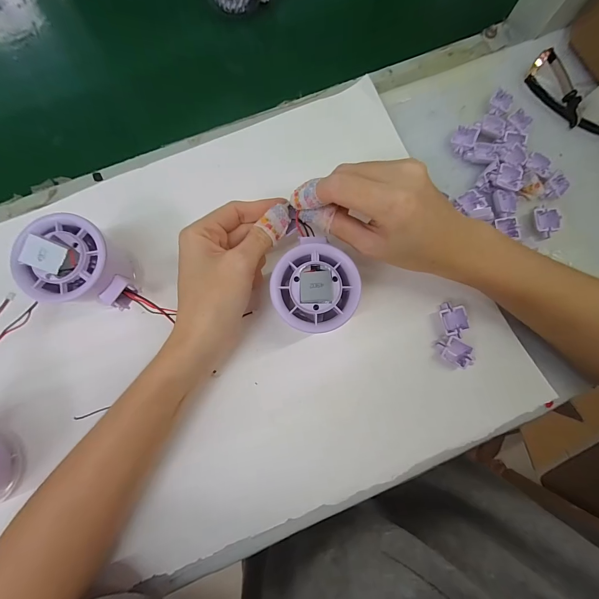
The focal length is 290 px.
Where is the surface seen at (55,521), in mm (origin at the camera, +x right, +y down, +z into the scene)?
(-140, 127, 166)

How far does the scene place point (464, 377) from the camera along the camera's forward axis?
0.225 metres

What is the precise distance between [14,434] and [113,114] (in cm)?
58.3

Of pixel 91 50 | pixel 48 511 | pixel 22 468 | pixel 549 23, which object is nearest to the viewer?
pixel 48 511

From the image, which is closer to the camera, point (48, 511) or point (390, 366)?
point (48, 511)

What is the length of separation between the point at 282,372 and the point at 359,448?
83 mm

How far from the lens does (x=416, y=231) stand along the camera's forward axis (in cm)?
17.2

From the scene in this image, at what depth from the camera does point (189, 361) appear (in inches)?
6.81

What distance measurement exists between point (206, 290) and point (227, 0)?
0.308 meters

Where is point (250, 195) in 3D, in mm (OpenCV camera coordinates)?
(-44, -95, 265)

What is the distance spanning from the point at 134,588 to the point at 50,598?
0.175 ft

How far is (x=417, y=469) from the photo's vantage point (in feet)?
0.693

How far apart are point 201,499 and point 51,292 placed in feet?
0.586

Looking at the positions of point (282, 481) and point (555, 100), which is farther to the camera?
point (555, 100)

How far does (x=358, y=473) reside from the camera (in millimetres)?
216

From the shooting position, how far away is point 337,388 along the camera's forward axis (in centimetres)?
23.9

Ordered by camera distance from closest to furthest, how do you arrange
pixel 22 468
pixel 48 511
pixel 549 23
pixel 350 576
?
pixel 48 511, pixel 350 576, pixel 22 468, pixel 549 23

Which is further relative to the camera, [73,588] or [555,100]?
[555,100]

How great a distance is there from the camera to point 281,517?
21.0 centimetres

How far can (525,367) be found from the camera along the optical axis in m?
0.225

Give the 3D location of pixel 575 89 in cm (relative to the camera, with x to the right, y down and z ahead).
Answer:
(25.8, -19.6, 27.2)

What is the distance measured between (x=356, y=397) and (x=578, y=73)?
1.219 ft

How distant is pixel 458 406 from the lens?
0.219 meters
